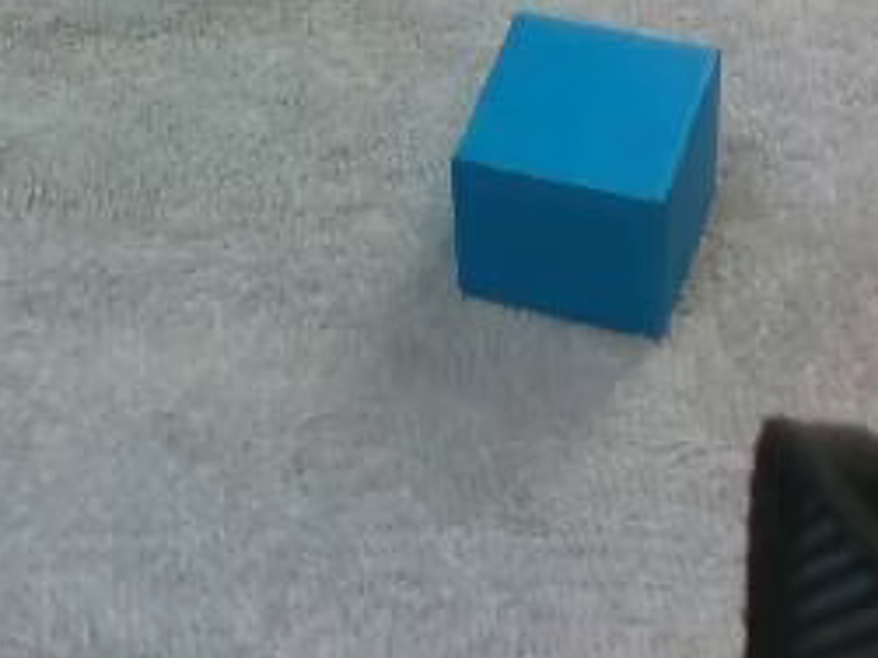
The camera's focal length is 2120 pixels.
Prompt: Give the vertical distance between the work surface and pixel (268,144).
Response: 0.0 centimeters

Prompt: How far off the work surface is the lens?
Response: 32.3 centimeters

